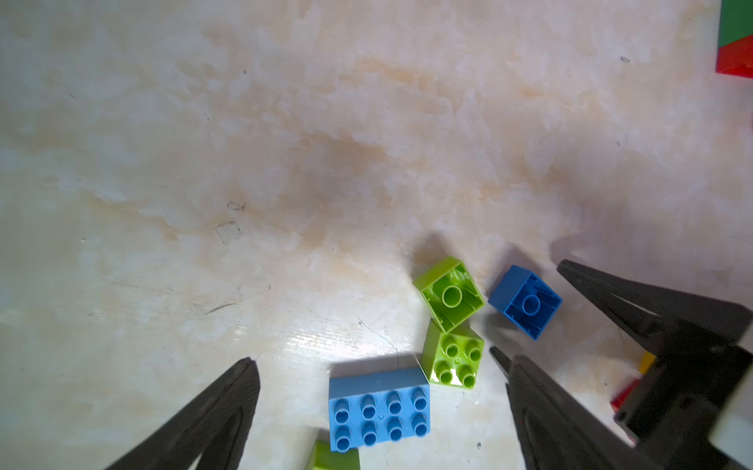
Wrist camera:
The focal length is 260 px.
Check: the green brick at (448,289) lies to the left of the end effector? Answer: no
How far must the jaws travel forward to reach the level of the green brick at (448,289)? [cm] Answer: 6.9
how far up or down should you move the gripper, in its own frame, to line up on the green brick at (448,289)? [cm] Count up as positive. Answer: -2.1
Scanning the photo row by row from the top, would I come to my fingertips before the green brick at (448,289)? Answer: no
